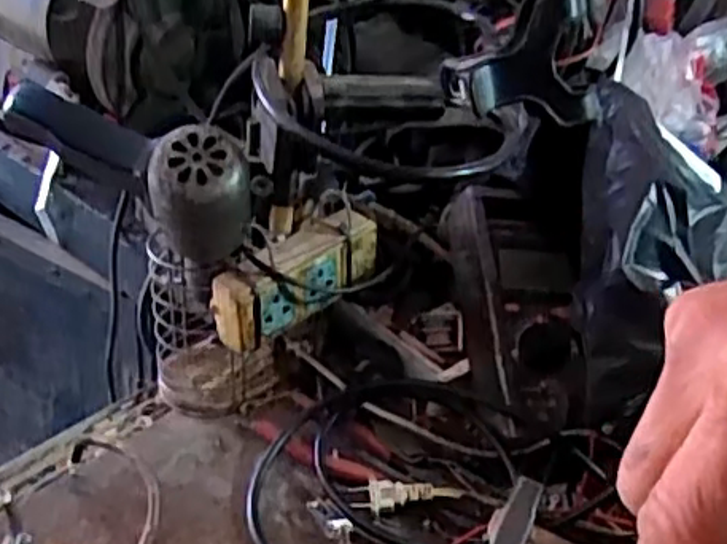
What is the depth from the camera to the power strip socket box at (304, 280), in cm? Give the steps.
Edges: (216, 330), (375, 223)
Actual size across the line of sight ≈ 13.8 cm
Apparent size = sqrt((375 - 216)^2 + (330 - 223)^2) = 192 px
Focal length ≈ 890 px
Depth = focal length * actual size / apparent size = 890 * 13.8 / 192 = 64.0 cm
